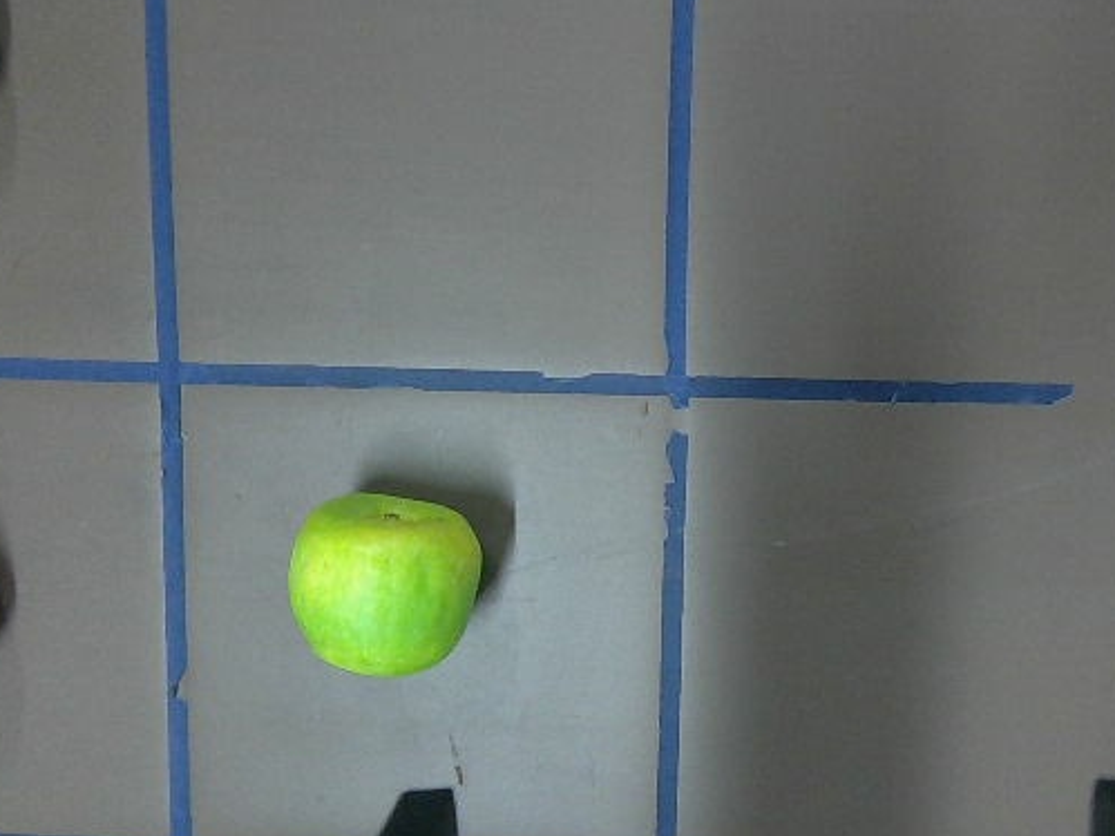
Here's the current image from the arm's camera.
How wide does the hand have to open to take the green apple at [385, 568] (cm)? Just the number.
7.5
